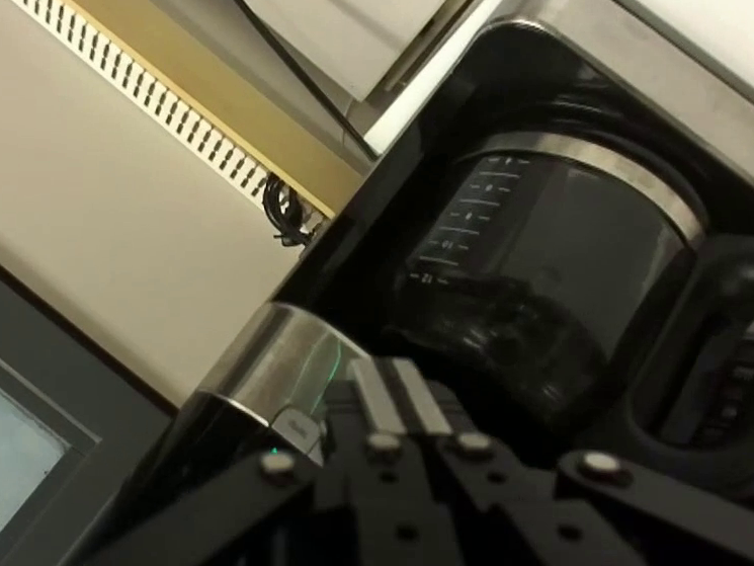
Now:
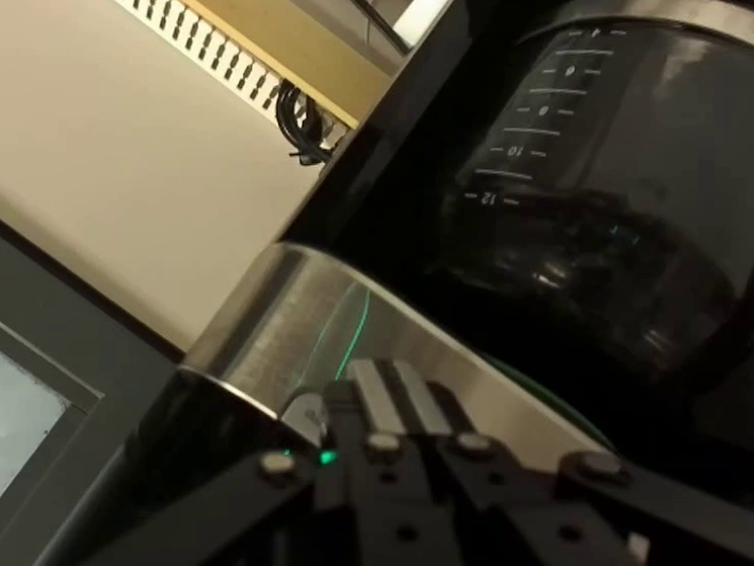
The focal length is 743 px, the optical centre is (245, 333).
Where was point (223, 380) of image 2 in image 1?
[229, 397]
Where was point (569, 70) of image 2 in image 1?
[488, 187]
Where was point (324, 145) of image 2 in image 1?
[303, 229]
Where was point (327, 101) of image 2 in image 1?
[307, 193]
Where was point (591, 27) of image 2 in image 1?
[506, 156]
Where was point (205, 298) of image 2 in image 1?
[193, 356]
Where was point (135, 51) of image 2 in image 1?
[143, 141]
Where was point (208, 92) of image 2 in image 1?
[205, 179]
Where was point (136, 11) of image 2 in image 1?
[146, 108]
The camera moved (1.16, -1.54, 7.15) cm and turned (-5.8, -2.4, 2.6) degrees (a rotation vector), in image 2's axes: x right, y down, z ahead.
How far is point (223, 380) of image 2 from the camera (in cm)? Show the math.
Same point in image 1: (229, 397)
Lens distortion: small
Corrected for the turn = (229, 397) rotated by (5.8, 2.4, -2.6) degrees = (261, 322)
Disparity in y = 322 - 380 = -58 px
Pixels from centre = 322 - 333 = -11 px
Depth = (focal length · move down - pixels from centre · move ahead) / disparity = (743 · (-1.54) - (-11) · 7.15) / (-58) = (-1144.22 - (-78.65)) / (-58) = -1065.57 / (-58) = 18.4 cm
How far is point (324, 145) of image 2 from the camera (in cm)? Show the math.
Same point in image 1: (303, 229)
Lens distortion: small
Corrected for the turn = (303, 229) rotated by (5.8, 2.4, -2.6) degrees = (329, 147)
Disparity in x = 329 - 324 = 5 px, too small to triangulate
Depth ≈ 56.9 cm
